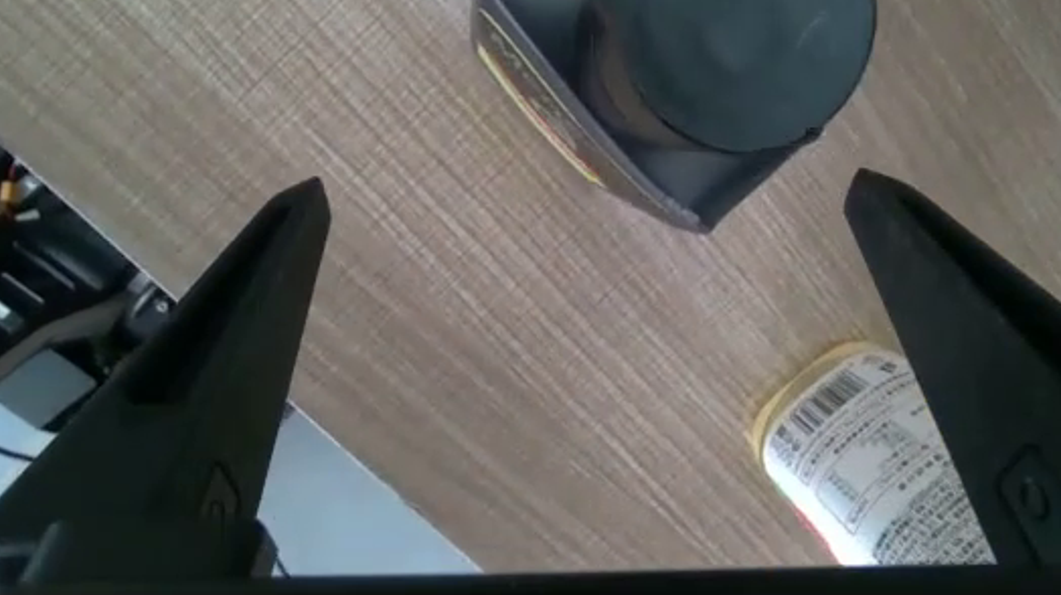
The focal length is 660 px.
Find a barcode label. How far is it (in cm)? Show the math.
Pixel: (829, 397)
Edges: (797, 426), (857, 375)
Apparent size = √((857 − 797)² + (426 − 375)²) = 79 px
Real size ≈ 2.6 cm
Distance = focal length × real size ÷ apparent size = 660 × 2.6 ÷ 79 = 21.7 cm
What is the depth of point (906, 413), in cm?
18.6
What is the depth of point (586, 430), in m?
0.230
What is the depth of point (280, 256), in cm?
9.9
